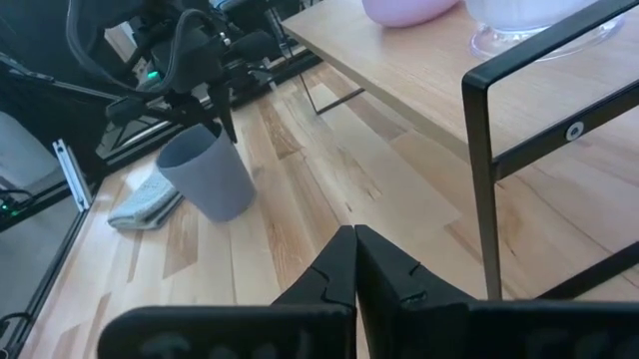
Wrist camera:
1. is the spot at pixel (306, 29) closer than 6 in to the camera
No.
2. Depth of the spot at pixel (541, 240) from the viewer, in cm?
23.7 cm.
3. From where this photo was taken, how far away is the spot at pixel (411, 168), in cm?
34.9 cm.
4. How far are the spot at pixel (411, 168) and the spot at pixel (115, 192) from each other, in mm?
556 mm.
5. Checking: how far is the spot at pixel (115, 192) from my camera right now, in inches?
24.1 in.
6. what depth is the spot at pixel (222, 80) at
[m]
0.348 m.
